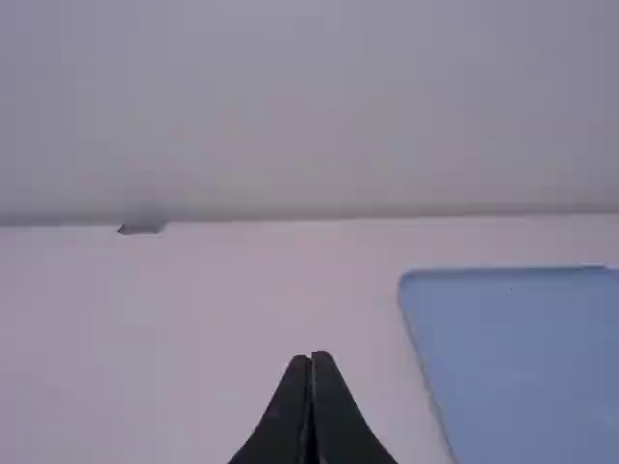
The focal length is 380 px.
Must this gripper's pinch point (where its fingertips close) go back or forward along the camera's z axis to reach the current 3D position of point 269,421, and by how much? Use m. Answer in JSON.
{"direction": "back", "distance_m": 0.033}

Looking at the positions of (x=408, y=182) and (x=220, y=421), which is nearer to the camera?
(x=220, y=421)

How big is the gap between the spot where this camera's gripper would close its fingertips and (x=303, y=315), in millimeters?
307

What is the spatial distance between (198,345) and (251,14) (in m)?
0.40

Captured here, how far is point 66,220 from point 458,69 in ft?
2.06

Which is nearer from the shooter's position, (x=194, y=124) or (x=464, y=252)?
(x=464, y=252)

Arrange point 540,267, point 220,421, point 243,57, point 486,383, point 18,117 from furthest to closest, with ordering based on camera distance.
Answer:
point 18,117 > point 243,57 > point 540,267 > point 486,383 > point 220,421

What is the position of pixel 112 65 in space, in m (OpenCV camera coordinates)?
(-0.261, -0.225, 0.494)

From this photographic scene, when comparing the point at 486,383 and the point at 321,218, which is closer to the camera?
the point at 486,383

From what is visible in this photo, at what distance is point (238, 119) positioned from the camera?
531 mm

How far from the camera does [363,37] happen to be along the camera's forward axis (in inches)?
18.90

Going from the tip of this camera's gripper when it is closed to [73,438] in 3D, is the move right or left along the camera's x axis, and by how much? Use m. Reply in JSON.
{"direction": "left", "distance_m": 0.179}

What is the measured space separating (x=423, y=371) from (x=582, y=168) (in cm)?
45.2

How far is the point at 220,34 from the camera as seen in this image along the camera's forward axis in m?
0.48

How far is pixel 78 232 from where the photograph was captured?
0.55m

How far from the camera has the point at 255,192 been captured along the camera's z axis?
586mm

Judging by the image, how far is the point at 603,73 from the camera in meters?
0.50

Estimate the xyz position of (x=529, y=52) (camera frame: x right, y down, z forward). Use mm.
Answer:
(285, -239, 488)

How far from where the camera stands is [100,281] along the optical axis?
44.9 centimetres

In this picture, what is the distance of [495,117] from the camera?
0.53m

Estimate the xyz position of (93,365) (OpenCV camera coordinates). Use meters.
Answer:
(-0.197, 0.117, 0.341)

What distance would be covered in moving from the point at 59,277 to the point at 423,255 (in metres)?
0.45

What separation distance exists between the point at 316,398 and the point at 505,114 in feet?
1.87

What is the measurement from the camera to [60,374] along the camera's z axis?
332mm

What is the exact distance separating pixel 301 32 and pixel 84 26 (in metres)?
0.27

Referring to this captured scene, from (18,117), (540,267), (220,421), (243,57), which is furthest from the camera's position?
(18,117)

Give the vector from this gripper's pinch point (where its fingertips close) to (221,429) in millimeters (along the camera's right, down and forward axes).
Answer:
(-69, 113, 194)
